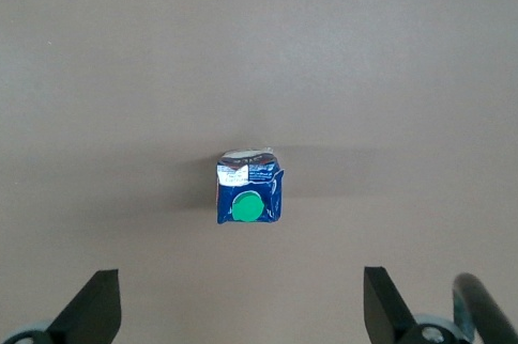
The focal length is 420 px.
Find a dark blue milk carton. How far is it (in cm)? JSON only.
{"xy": [248, 173], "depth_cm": 44.3}
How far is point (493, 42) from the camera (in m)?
0.626
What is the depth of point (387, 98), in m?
0.632
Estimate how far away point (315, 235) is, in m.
0.653
